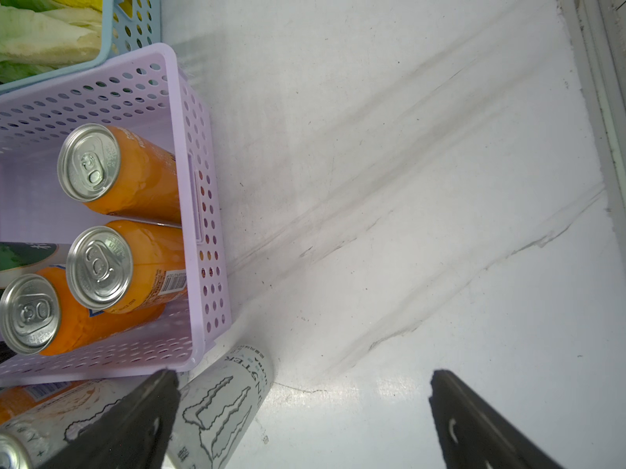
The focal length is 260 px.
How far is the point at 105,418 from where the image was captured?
0.226ft

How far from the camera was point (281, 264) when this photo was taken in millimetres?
276

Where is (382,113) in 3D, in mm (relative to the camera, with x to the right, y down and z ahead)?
(69, -115, 270)

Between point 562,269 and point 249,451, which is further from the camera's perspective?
point 249,451

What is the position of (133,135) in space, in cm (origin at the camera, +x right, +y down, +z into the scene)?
(-13.8, -7.1, 19.8)

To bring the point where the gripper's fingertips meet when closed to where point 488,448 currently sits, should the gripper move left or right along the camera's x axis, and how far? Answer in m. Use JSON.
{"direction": "right", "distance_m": 0.047}

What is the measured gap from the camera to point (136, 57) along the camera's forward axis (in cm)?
22.4

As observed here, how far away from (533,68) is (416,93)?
0.104 meters

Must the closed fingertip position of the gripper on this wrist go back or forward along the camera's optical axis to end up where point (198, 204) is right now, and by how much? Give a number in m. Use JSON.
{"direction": "forward", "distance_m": 0.127}

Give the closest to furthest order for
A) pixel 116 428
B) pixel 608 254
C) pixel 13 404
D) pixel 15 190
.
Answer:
pixel 116 428, pixel 13 404, pixel 608 254, pixel 15 190

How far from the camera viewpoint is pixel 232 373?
8.30 inches

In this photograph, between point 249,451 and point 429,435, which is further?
point 249,451

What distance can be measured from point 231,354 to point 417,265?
0.634 feet

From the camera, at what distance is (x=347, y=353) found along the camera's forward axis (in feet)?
0.855

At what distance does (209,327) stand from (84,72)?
9.55 inches

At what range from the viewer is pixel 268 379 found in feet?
0.826

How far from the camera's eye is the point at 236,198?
0.287 m

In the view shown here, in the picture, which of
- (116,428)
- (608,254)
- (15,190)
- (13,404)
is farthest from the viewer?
(15,190)

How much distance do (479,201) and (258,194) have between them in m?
0.218

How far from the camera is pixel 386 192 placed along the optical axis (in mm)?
264

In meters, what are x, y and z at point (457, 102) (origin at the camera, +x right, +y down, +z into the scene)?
(0.139, -0.119, 0.260)

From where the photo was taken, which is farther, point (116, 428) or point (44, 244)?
point (44, 244)

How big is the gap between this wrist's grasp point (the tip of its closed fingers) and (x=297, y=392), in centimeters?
19.8

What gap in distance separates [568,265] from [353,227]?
0.189 m

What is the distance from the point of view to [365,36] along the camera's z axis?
0.277m

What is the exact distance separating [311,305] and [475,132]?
0.223m

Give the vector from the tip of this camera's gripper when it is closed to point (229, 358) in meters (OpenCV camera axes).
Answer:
(-0.073, 0.053, 0.138)
